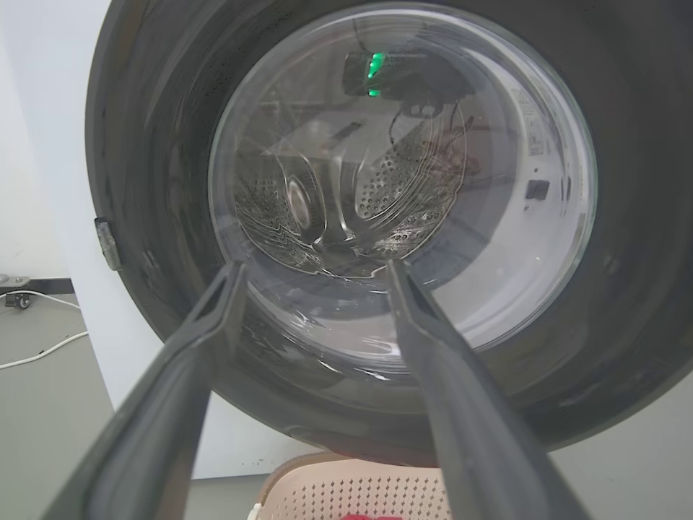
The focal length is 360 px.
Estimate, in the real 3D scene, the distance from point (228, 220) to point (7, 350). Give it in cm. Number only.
83.5

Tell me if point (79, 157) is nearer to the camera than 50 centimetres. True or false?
true

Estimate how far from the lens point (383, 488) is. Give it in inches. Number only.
19.9

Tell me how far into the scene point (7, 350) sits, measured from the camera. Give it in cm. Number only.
77.6

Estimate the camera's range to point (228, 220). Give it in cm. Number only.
36.8

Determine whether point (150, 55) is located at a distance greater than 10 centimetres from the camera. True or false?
true

